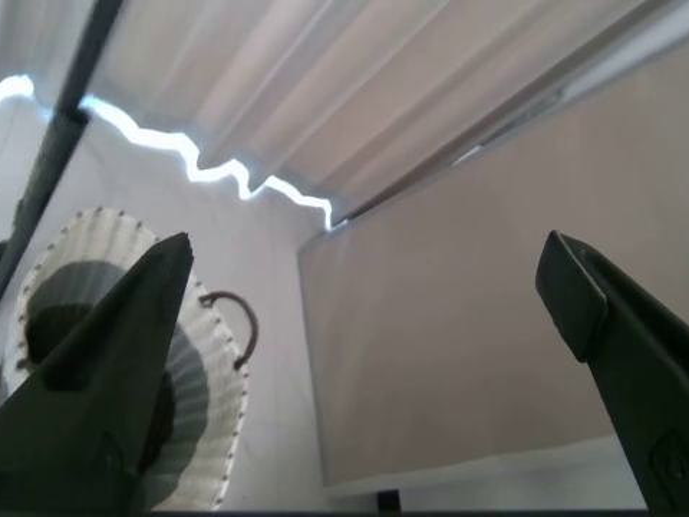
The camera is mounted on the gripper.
### What's the z-distance of pixel 282,104 from the camera?
approx. 1.32 meters

### Camera distance of pixel 365,257?
approx. 1.55 meters

### Nearer to camera: pixel 171,158, or pixel 151,62?
pixel 151,62

### In this picture, how far from the camera is pixel 579,61?
approx. 1.19 meters

### Estimate the true distance between pixel 151,62 and pixel 171,158.
approx. 0.37 meters

